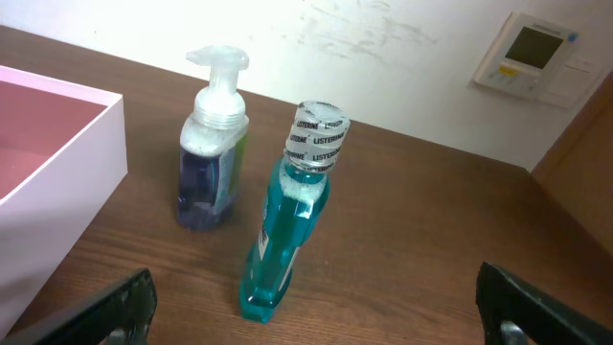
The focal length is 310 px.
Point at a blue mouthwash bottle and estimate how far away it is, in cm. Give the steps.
Pixel: (299, 187)
Edges: (263, 204), (316, 220)
Apparent span = √((316 - 263)² + (220 - 204)²) = 55 px
Real span ≈ 3.6 cm
Depth = focal length · real span / apparent span = 310 · 3.6 / 55 = 20.3 cm
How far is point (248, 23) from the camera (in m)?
0.533
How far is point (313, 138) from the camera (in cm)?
17.2
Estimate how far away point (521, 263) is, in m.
0.410
